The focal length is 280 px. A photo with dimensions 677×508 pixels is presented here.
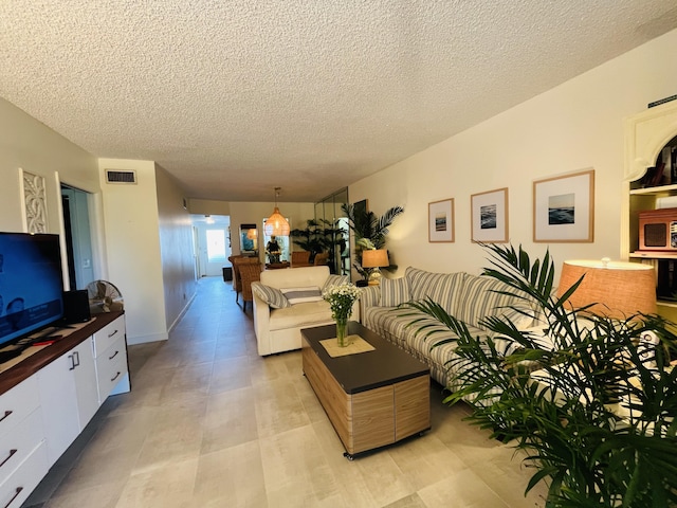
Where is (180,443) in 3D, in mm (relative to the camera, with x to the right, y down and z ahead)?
(-1073, 1288, 1900)

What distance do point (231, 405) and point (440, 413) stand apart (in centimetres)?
167

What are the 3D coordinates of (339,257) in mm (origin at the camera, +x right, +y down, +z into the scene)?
(14, 97, 7305)

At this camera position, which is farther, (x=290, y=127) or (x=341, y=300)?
(x=290, y=127)

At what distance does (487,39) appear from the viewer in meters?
1.64

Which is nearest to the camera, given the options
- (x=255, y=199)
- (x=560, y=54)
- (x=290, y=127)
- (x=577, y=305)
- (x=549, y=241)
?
(x=577, y=305)

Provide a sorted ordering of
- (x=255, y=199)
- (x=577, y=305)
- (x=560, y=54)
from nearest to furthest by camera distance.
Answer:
(x=577, y=305)
(x=560, y=54)
(x=255, y=199)

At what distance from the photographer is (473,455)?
1727 mm

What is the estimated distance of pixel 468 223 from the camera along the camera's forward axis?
3205 millimetres

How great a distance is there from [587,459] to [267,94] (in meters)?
2.56

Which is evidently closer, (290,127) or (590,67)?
(590,67)

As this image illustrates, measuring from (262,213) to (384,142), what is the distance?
571 cm

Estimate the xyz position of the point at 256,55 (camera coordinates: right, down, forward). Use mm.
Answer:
(-500, -1209, 1708)

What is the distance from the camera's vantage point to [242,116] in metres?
2.56

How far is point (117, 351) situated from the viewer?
2.37 metres

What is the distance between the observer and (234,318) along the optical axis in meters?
4.97

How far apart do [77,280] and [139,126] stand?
6.52 feet

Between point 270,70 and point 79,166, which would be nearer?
point 270,70

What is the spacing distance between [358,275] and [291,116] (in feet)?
13.1

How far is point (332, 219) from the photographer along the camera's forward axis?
305 inches

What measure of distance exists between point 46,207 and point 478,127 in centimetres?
416

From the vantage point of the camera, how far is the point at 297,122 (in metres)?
2.72

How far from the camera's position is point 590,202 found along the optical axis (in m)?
2.11
